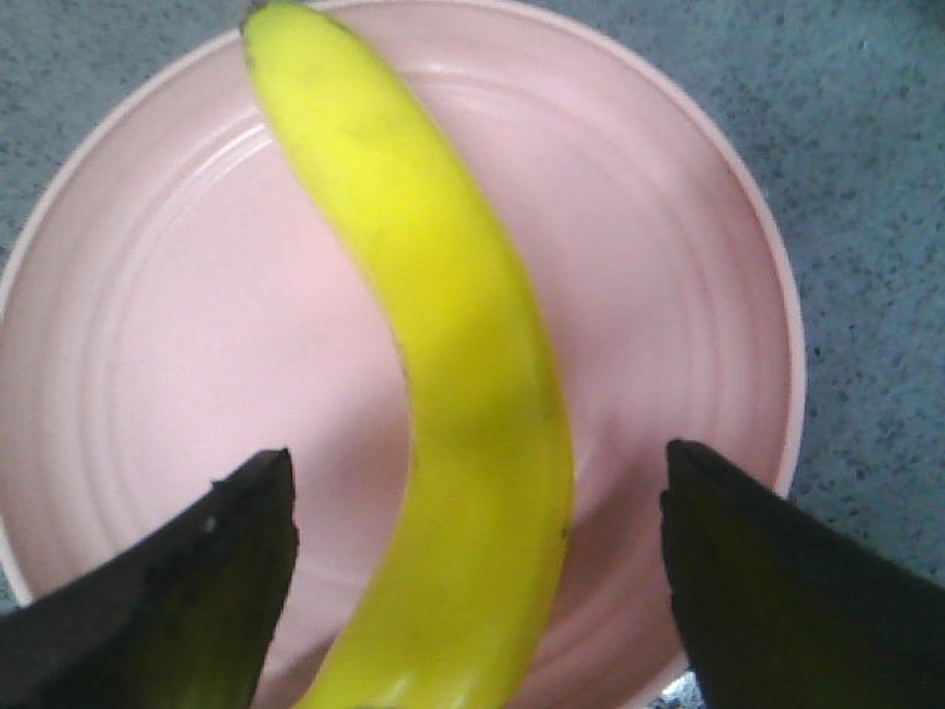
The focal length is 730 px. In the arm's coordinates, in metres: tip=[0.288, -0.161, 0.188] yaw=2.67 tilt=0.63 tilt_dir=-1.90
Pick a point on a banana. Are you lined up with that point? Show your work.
Banana: at (445, 628)
Spot straight below the gripper: (479, 530)
Gap right in the picture ~ -0.007 m
Gap up in the picture ~ -0.018 m
Picture right, in the arm's axes = (cos(yaw), sin(yaw)) = (cos(2.67), sin(2.67)) = (-0.891, 0.454)
Picture up, in the arm's axes = (-sin(yaw), cos(yaw)) = (-0.454, -0.891)
Move = gap right * picture right + gap up * picture up = -0.007 * (-0.891, 0.454) + (-0.018) * (-0.454, -0.891) = (0.014, 0.013) m
Target = tip + move = (0.288, -0.161) + (0.014, 0.013) = (0.302, -0.148) m
Distance to move = sqrt(0.014**2 + 0.013**2) = 0.019 m
Lined up (within 0.02 m)? 0.019 < 0.02, so yes
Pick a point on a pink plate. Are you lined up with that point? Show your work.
Pink plate: at (192, 325)
Spot straight below the gripper: (479, 530)
Gap right in the picture ~ -0.083 m
Gap up in the picture ~ 0.051 m
Picture right, in the arm's axes = (cos(yaw), sin(yaw)) = (cos(2.67), sin(2.67)) = (-0.891, 0.454)
Picture up, in the arm's axes = (-sin(yaw), cos(yaw)) = (-0.454, -0.891)
Move = gap right * picture right + gap up * picture up = -0.083 * (-0.891, 0.454) + 0.051 * (-0.454, -0.891) = (0.051, -0.083) m
Target = tip + move = (0.288, -0.161) + (0.051, -0.083) = (0.339, -0.244) m
Distance to move = sqrt(0.051**2 + (-0.083)**2) = 0.097 m
Lined up (within 0.02 m)? 0.097 >= 0.02, so no
